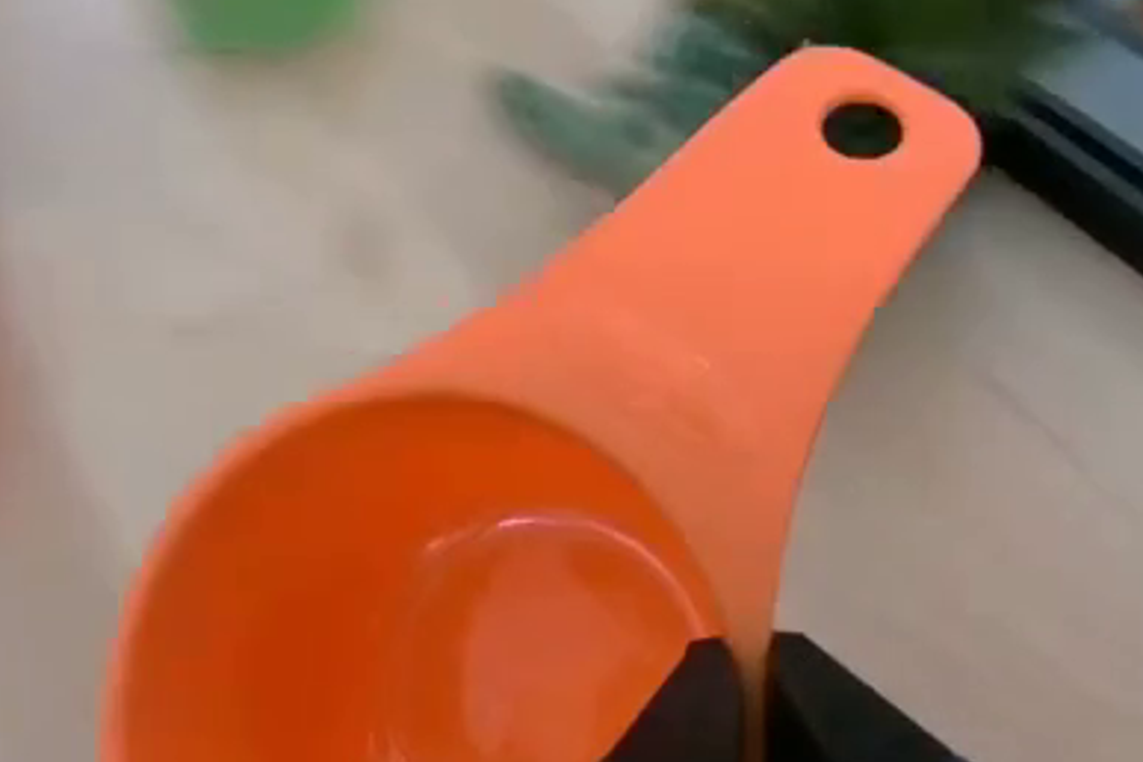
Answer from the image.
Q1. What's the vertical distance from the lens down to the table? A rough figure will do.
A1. 23 centimeters.

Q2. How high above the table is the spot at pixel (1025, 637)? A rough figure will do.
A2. 0 centimeters.

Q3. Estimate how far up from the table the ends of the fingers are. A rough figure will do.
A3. 13 centimeters.

